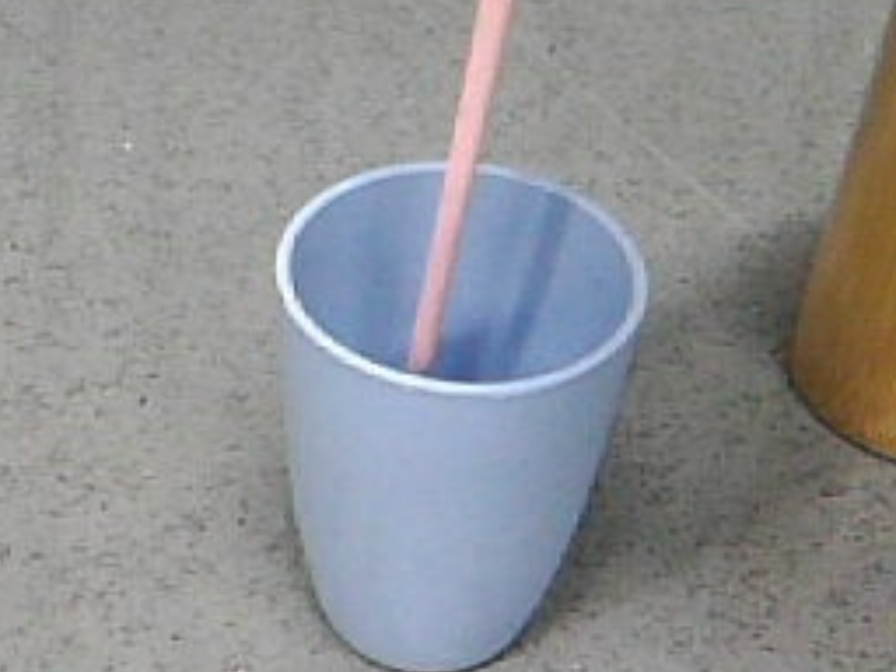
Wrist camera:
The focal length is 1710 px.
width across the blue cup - 0.07 metres
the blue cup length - 0.10 metres
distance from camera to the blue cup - 0.36 metres
